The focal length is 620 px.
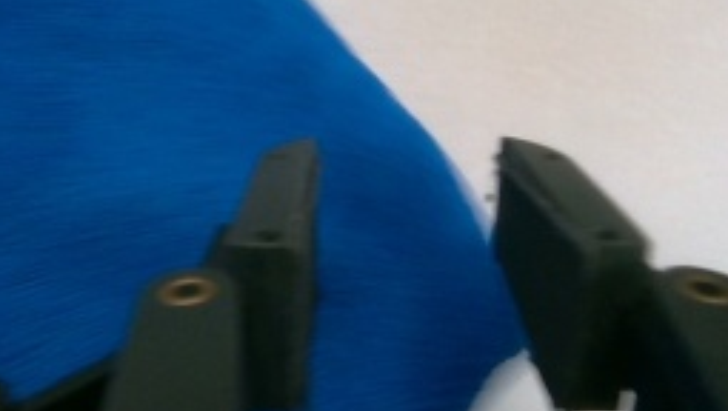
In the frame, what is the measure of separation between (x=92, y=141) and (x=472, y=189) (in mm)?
99

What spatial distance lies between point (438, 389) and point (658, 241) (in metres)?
0.091

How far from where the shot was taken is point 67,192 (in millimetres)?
138

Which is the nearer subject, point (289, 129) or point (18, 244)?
point (18, 244)

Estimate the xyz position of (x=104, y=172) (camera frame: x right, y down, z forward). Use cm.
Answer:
(-6.1, -0.8, 14.2)

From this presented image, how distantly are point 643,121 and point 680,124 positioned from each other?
1.4 centimetres

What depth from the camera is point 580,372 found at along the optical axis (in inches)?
3.05

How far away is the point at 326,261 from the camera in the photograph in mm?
137

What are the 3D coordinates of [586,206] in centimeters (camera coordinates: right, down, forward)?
(2.9, 0.0, 8.2)

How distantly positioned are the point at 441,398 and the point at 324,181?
58 millimetres

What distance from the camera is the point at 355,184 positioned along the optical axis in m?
0.154

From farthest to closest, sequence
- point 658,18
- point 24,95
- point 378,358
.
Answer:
point 658,18 → point 24,95 → point 378,358

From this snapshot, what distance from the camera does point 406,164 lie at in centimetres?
16.0

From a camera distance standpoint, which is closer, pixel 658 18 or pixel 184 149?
pixel 184 149

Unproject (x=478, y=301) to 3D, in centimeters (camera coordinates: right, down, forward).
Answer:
(2.4, 2.0, 13.5)

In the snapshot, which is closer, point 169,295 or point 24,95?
point 169,295

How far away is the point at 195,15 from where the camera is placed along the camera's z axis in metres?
0.167

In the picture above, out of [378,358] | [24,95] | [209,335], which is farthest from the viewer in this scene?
[24,95]

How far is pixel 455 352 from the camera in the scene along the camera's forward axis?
128 mm

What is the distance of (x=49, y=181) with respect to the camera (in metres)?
0.138

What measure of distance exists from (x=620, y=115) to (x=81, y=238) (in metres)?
0.162

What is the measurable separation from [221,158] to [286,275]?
0.265 feet

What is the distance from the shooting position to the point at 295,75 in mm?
166
